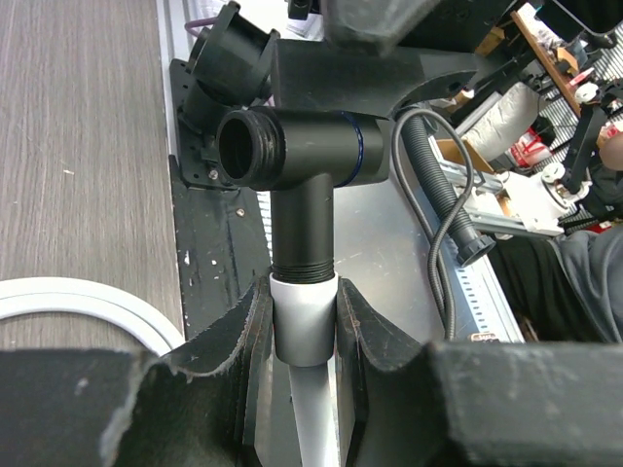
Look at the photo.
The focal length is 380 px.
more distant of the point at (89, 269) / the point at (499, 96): the point at (499, 96)
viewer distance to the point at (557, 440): 0.029 m
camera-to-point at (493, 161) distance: 3.230 m
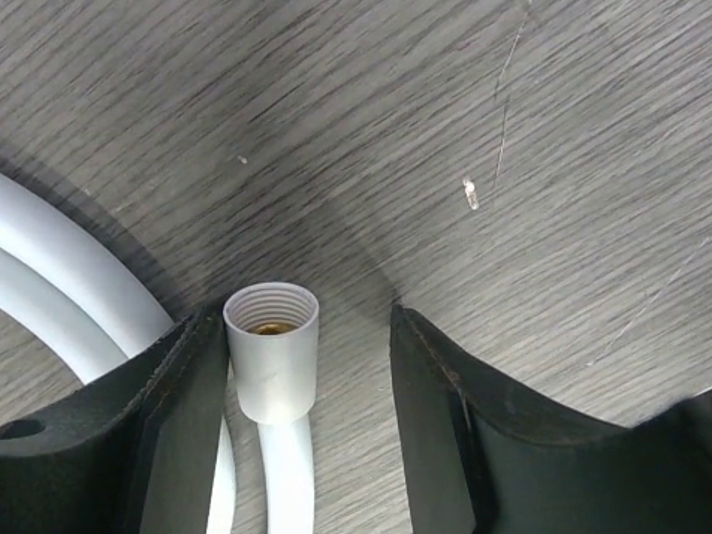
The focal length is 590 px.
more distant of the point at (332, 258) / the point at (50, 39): the point at (332, 258)
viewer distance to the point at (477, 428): 0.075 m
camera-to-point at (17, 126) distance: 0.123 m
